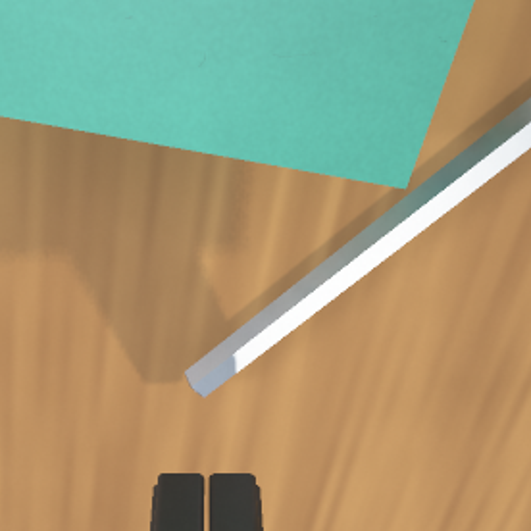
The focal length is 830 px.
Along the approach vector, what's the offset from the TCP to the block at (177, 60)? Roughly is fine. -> It's 1 centimetre.
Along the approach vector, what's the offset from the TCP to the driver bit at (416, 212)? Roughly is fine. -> It's 2 centimetres.
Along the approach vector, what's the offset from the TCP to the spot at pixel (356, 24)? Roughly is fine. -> It's 1 centimetre.
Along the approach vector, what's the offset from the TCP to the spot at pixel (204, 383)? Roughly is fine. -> It's 2 centimetres.
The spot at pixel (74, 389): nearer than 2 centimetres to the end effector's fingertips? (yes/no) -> no
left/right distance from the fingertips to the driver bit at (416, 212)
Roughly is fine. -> That's 3 centimetres right.
